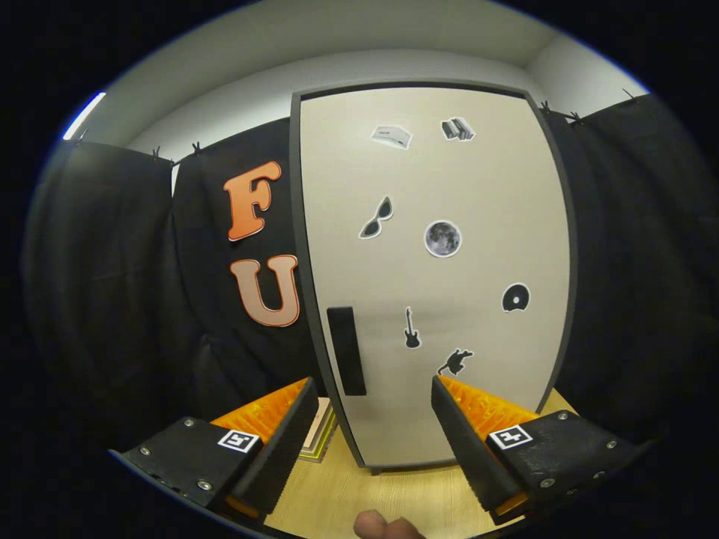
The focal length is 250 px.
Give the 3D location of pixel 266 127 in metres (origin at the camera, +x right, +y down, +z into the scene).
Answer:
(-0.361, -0.615, 0.728)

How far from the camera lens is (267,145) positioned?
0.728 m

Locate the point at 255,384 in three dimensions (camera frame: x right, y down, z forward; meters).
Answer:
(-0.407, 0.492, 0.776)

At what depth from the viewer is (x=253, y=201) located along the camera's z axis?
0.740 metres

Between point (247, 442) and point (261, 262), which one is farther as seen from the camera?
point (261, 262)

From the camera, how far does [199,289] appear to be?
2.578ft

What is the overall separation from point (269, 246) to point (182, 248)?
0.420 m

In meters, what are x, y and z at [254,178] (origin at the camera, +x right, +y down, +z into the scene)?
(-0.364, -0.359, 0.736)

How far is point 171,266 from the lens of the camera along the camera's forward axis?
74.9cm

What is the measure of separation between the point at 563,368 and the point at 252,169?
158.0 centimetres

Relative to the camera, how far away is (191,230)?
0.779 m

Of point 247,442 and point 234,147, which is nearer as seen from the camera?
point 247,442

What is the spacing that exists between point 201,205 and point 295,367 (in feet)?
2.550

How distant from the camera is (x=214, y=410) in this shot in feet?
2.304

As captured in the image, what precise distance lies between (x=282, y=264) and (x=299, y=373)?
1.409ft

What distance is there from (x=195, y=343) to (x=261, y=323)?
1.041 feet

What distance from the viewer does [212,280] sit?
0.789 meters

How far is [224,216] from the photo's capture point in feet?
2.524

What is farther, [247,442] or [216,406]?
[216,406]

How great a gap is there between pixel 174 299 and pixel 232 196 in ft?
1.603

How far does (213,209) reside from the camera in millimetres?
778
